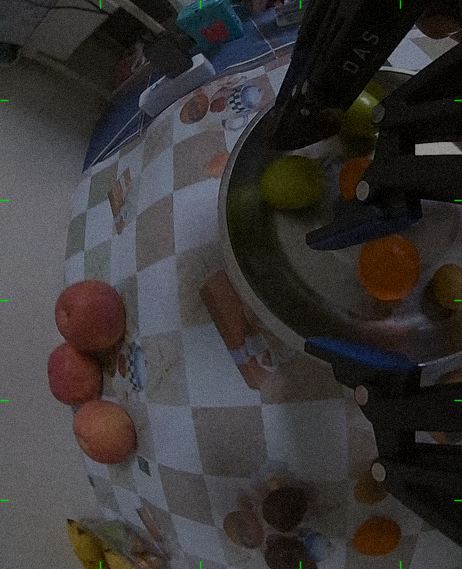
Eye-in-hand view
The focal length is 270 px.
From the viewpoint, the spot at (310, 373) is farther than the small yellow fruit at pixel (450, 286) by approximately 5.6cm.
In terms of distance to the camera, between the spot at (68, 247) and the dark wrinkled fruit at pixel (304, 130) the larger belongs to the spot at (68, 247).
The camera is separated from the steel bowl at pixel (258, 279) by 17.2cm.
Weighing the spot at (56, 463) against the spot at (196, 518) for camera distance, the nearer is the spot at (196, 518).
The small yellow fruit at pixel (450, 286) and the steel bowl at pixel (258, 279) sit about 12.2cm from each other.
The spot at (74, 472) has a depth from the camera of 27.8cm.
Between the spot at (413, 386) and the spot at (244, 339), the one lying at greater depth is the spot at (244, 339).
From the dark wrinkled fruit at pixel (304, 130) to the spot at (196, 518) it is 34.3cm.
